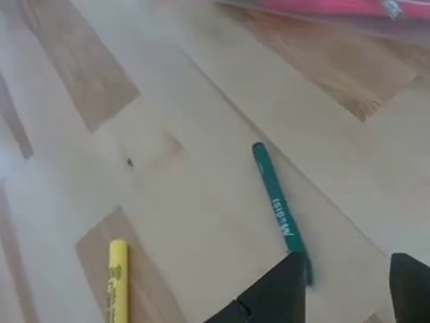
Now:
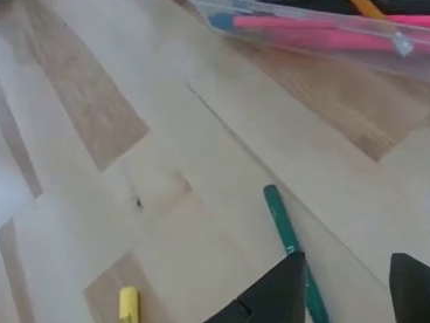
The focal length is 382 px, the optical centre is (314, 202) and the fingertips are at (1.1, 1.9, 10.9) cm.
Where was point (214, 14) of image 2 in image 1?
out of view
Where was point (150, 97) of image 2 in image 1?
[142, 61]
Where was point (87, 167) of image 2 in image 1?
[78, 130]
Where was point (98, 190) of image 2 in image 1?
[89, 151]
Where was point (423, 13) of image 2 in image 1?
out of view
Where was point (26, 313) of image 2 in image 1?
[18, 269]
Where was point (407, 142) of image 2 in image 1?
[393, 103]
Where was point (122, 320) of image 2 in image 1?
[111, 269]
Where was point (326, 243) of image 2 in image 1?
[310, 195]
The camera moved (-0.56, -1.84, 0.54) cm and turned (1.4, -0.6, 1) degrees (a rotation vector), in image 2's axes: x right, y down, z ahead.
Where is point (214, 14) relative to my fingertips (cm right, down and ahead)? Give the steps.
In image 1: out of view, so can't triangulate
Depth ~ 28.4 cm
Right of the camera = (x - centre x) * depth / focal length = (214 - 314) * 28.4 / 382 = -7.4 cm
Down from the camera = (y - centre y) * depth / focal length = (14 - 202) * 28.4 / 382 = -14.0 cm
From the fingertips = (right, down, depth) - fingertips = (-7.4, -14.0, 28.4) - (1.1, 1.9, 10.9) = (-8.5, -15.9, 17.5) cm
If I closed now, would that point be between the fingertips? no
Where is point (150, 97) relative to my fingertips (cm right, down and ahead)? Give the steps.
In image 1: (142, 61)
Lens distortion: small
Without the rotation = (142, 61) rotated by (-1.4, 0.6, -1) degrees = (146, 75)
Shift in y = 75 - 97 = -22 px
Pixels from centre = 75 - 202 = -127 px
Depth = (focal length * move down - pixels from centre * move ahead) / shift = (382 * (-1.84) - (-127) * 0.54) / (-22) = (-702.88 - (-68.58)) / (-22) = -634.3 / (-22) = 28.8 cm
Right of the camera ~ -12.5 cm
Down from the camera ~ -8.0 cm
From the fingertips = (right, down, depth) - fingertips = (-12.5, -8.0, 28.8) - (1.1, 1.9, 10.9) = (-13.6, -9.9, 17.9) cm
If I closed now, would that point be between the fingertips? no
